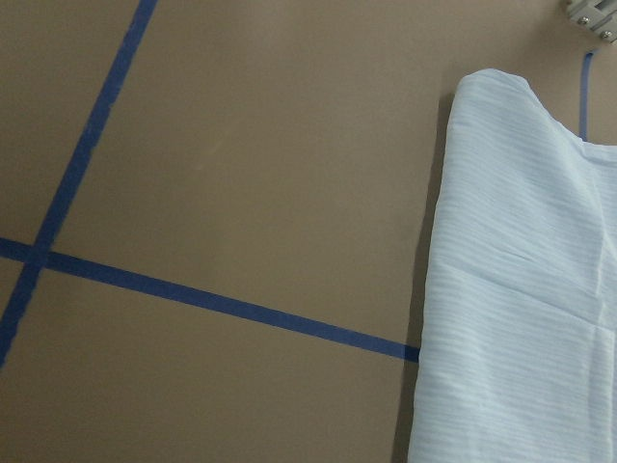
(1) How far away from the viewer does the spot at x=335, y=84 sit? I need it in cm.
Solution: about 34.1 cm
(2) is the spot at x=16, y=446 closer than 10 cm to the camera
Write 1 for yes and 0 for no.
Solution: 0
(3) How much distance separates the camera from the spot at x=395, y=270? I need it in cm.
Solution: about 31.9 cm
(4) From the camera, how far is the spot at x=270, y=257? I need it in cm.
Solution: about 29.0 cm
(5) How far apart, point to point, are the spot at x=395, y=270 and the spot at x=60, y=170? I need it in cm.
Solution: about 22.3 cm
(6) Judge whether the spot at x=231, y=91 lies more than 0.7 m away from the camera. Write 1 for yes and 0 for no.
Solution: 0
